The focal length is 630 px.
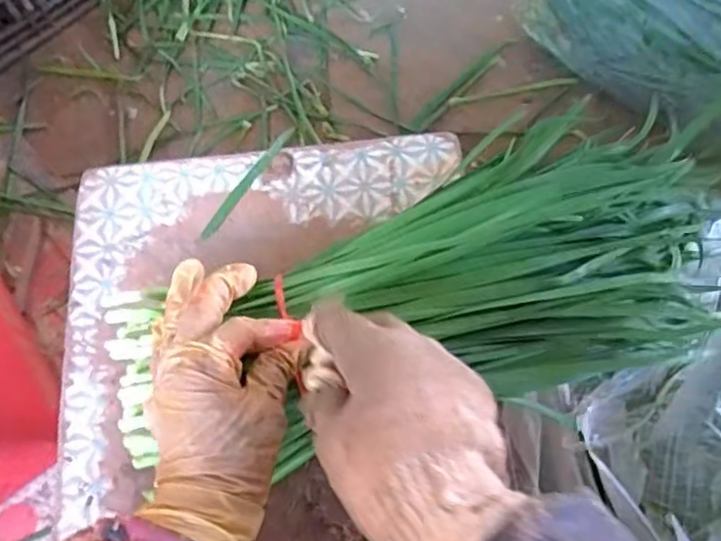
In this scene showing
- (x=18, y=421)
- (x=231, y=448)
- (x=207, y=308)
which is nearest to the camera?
(x=231, y=448)

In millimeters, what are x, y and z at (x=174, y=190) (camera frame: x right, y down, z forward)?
(-150, -65, 520)

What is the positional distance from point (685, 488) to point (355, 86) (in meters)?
0.607

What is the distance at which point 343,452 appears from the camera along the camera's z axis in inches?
10.77

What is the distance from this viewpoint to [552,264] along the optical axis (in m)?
0.383

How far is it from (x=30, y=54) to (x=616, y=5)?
748 millimetres

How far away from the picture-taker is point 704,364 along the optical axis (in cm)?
57.2

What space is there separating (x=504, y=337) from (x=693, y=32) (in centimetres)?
39.1

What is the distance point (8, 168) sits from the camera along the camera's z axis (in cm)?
82.5

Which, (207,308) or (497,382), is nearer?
(207,308)

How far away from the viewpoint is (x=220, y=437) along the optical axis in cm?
31.4

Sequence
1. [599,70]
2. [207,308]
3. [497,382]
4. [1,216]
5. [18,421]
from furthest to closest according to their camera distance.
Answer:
[1,216], [599,70], [18,421], [497,382], [207,308]

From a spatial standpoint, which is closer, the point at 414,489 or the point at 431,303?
the point at 414,489

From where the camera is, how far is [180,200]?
0.517 m

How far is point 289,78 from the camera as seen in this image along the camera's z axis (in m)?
0.847

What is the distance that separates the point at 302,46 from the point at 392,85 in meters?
0.136

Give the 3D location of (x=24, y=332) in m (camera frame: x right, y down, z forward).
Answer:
(-0.372, 0.069, 0.720)

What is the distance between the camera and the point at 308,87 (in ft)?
2.765

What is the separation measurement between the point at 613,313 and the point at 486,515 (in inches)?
8.23

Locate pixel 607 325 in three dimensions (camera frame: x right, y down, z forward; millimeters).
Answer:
(166, 37, 416)

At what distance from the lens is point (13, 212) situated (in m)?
0.807

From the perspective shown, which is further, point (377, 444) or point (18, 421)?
point (18, 421)

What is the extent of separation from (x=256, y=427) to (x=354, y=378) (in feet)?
0.238
